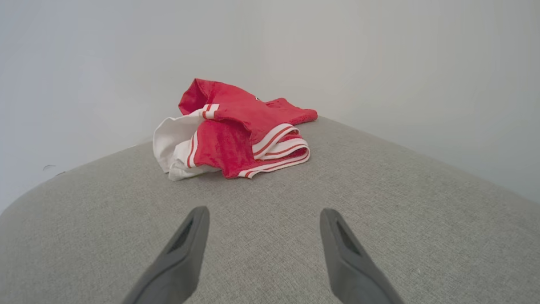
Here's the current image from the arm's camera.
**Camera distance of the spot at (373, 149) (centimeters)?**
approx. 39.0 centimetres

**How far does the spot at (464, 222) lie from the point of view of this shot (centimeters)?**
approx. 25.5 centimetres

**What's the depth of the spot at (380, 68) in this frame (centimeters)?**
approx. 61.2 centimetres

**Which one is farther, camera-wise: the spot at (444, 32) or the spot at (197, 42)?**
the spot at (197, 42)

